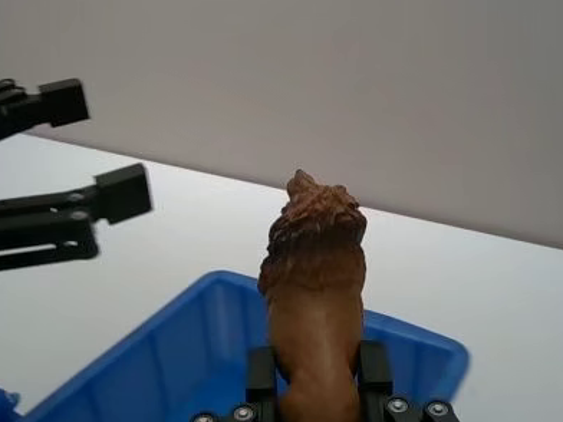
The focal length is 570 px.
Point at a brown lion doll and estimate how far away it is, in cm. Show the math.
Location: (313, 290)
Edge pixels: (269, 322), (362, 326)
Span in the image = √((362 - 269)² + (326 - 322)²) = 93 px
True span ≈ 2.8 cm
Distance = focal length × true span / span in the image = 570 × 2.8 / 93 = 17.2 cm
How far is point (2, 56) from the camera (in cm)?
84.0
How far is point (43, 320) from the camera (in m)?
0.465
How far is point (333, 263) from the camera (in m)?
0.169
